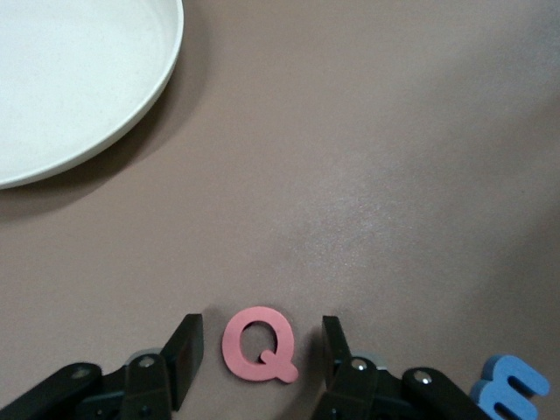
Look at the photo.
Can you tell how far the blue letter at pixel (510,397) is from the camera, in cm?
~15.0 centimeters
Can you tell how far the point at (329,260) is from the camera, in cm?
~17.4 centimeters
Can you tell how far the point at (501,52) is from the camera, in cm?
~22.9 centimeters
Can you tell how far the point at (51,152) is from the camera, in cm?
~18.5 centimeters
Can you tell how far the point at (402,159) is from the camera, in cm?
~19.6 centimeters
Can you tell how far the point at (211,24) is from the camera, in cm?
~22.5 centimeters
